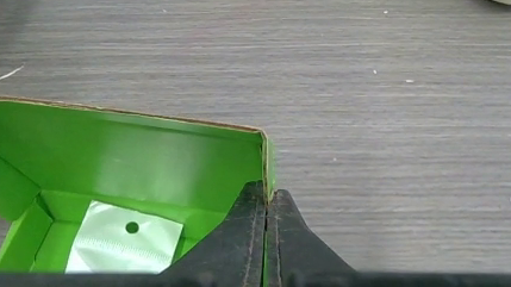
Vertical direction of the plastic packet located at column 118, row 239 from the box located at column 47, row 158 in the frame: down
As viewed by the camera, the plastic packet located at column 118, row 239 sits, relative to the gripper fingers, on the left.
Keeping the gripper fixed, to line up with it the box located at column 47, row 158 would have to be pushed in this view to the right.
